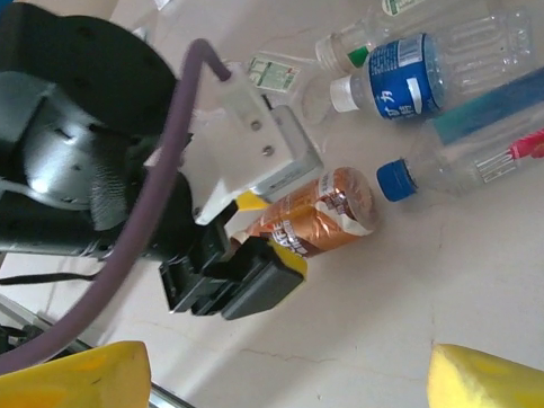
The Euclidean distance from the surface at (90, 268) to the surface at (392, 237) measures 40.2 centimeters.
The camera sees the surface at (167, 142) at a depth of 16.6 centimeters.
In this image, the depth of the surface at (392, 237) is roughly 36.4 centimeters.
